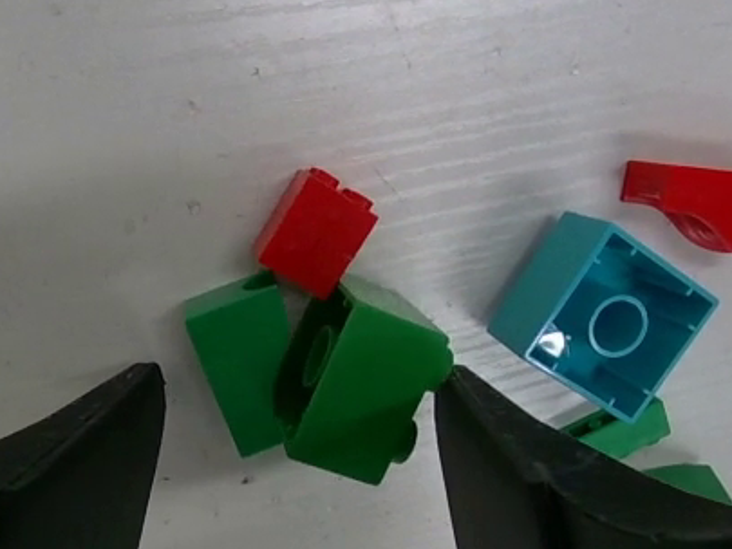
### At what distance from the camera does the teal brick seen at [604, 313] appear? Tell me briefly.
The depth is 14.9 centimeters.

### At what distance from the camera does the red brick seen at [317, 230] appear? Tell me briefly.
The depth is 14.0 centimeters.

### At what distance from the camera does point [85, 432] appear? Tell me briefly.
The depth is 10.3 centimeters.

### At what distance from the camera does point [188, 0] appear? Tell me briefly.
The depth is 13.5 centimeters.

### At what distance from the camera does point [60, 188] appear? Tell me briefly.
The depth is 13.6 centimeters.

